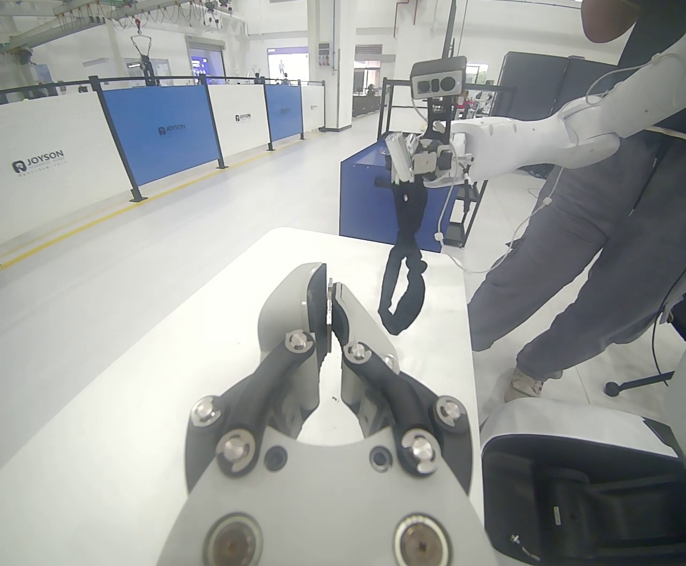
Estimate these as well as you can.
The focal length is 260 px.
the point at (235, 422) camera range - 63 mm.
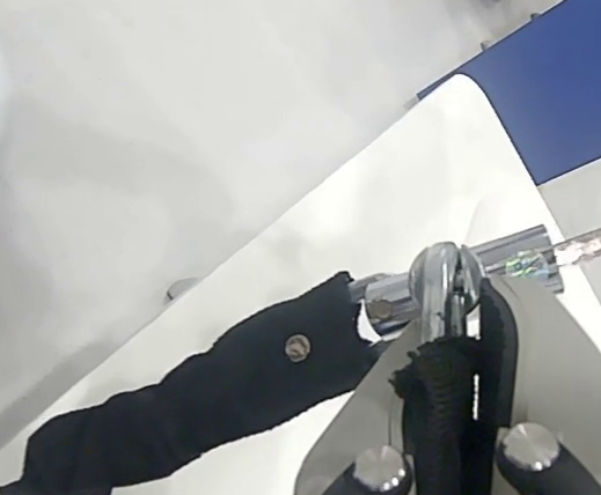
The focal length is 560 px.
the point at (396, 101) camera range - 1777 mm.
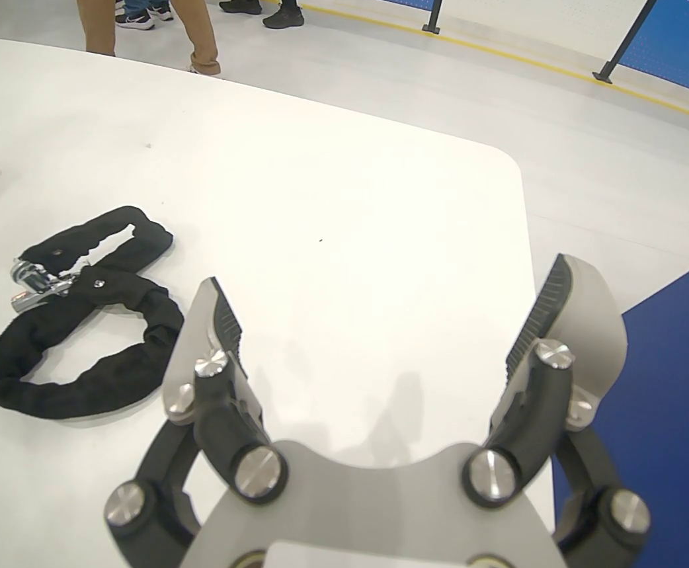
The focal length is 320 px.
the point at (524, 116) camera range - 1738 mm.
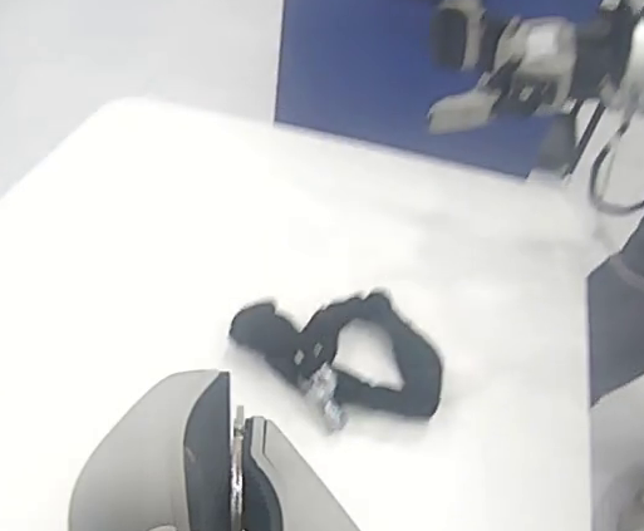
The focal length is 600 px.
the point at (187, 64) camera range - 2494 mm.
